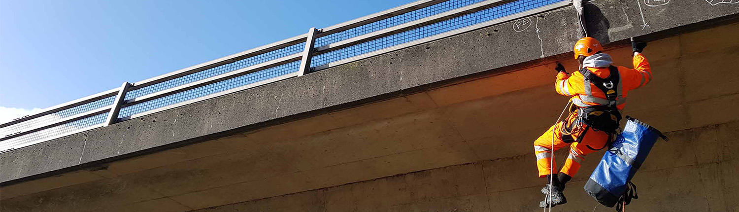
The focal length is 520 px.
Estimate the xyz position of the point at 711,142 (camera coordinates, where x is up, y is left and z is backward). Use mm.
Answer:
(-396, -3733, -5684)

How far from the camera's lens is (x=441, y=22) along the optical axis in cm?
566

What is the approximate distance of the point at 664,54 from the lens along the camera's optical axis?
460 cm

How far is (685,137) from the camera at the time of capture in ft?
19.0

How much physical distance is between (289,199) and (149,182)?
1.94m

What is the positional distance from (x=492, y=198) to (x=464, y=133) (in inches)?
39.8

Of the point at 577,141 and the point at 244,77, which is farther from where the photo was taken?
the point at 244,77

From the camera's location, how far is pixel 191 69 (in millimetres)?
7277

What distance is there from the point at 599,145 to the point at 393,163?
113 inches

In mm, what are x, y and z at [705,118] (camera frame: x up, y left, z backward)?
(-136, -3623, -5613)

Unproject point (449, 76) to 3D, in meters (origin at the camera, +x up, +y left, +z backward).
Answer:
(0.27, -0.74, -4.87)

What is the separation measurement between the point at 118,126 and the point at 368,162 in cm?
319

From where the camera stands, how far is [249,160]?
664 cm

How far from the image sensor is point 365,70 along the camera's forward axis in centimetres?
535

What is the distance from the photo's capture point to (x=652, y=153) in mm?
5867

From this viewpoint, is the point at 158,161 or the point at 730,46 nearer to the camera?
the point at 730,46

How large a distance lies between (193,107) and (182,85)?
1219mm

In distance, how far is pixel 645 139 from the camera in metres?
3.96

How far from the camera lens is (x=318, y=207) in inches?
290

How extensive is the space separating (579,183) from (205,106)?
4433mm

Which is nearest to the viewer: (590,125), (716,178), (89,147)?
(590,125)

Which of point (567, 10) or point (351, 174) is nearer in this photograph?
point (567, 10)

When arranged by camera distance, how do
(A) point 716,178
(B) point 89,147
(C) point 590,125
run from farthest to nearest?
(B) point 89,147
(A) point 716,178
(C) point 590,125
